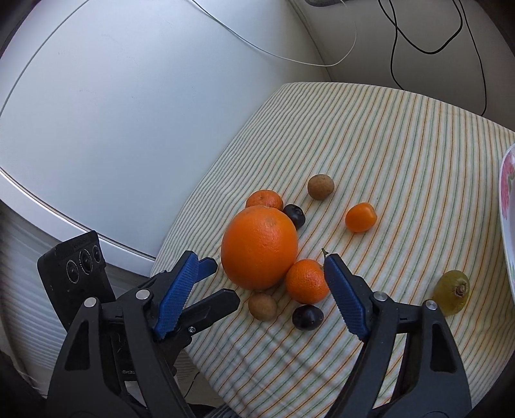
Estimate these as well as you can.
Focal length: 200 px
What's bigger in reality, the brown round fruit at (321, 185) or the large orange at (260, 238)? The large orange
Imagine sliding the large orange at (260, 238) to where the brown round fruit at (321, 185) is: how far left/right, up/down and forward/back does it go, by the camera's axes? Right by 5.7cm / up by 4.3cm / forward by 3.8cm
